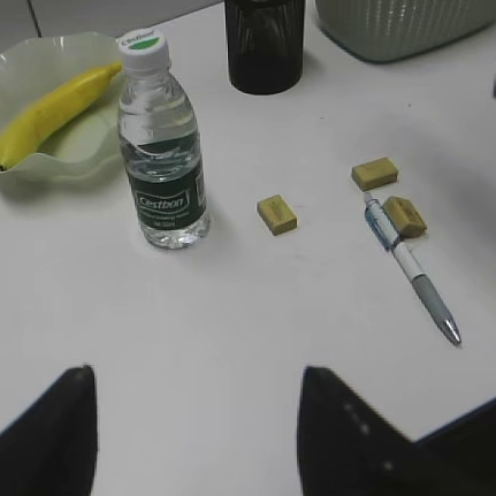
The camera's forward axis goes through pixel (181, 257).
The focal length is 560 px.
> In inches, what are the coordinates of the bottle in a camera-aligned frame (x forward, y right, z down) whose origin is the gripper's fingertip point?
10.2, -0.8, -4.9
